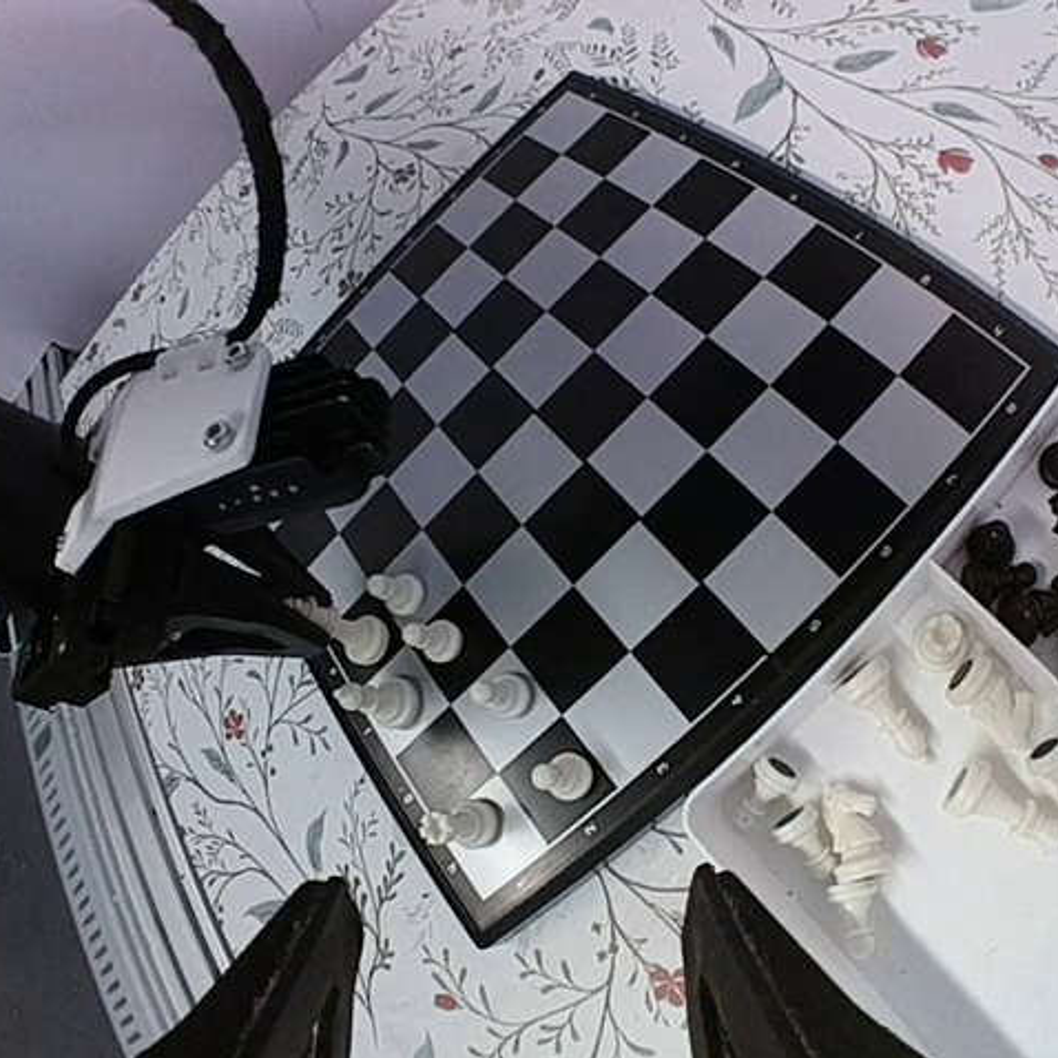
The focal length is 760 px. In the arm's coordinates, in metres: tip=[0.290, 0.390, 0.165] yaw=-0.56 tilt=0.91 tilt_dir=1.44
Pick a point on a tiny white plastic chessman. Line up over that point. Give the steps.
Tiny white plastic chessman: pixel (977, 795)
Where the gripper would land: (732, 838)
Error right in the picture ≈ 0.073 m
Error up in the picture ≈ 0.003 m
Picture right, in the arm's axes = (cos(yaw), sin(yaw)) = (cos(-0.56), sin(-0.56)) = (0.847, -0.531)
Picture up, in the arm's axes = (-sin(yaw), cos(yaw)) = (0.531, 0.847)
Move = error right × picture right + error up × picture up = 0.073 × (0.847, -0.531) + 0.003 × (0.531, 0.847) = (0.063, -0.036) m
Goal = tip + move = (0.290, 0.390) + (0.063, -0.036) = (0.353, 0.354) m
Length of the move = √(0.063² + (-0.036)²) = 0.073 m
Lined up before moving (within 0.02 m)? 0.073 ≥ 0.02, so no
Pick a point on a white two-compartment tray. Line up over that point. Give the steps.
White two-compartment tray: pixel (1017, 952)
Where the gripper would land: (732, 838)
Error right in the picture ≈ 0.086 m
Error up in the picture ≈ -0.049 m
Picture right, in the arm's axes = (cos(yaw), sin(yaw)) = (cos(-0.56), sin(-0.56)) = (0.847, -0.531)
Picture up, in the arm's axes = (-sin(yaw), cos(yaw)) = (0.531, 0.847)
Move = error right × picture right + error up × picture up = 0.086 × (0.847, -0.531) + (-0.049) × (0.531, 0.847) = (0.047, -0.087) m
Goal = tip + move = (0.290, 0.390) + (0.047, -0.087) = (0.337, 0.303) m
Length of the move = √(0.047² + (-0.087)²) = 0.099 m
Lined up before moving (within 0.02 m)? 0.099 ≥ 0.02, so no
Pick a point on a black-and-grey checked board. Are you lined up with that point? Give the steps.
Black-and-grey checked board: pixel (696, 403)
Where the gripper would land: (732, 838)
Error right in the picture ≈ 0.002 m
Error up in the picture ≈ 0.144 m
Picture right, in the arm's axes = (cos(yaw), sin(yaw)) = (cos(-0.56), sin(-0.56)) = (0.847, -0.531)
Picture up, in the arm's axes = (-sin(yaw), cos(yaw)) = (0.531, 0.847)
Move = error right × picture right + error up × picture up = 0.002 × (0.847, -0.531) + 0.144 × (0.531, 0.847) = (0.078, 0.121) m
Goal = tip + move = (0.290, 0.390) + (0.078, 0.121) = (0.368, 0.511) m
Length of the move = √(0.078² + 0.121²) = 0.144 m
Lined up (within 0.02 m)? 0.144 ≥ 0.02, so no
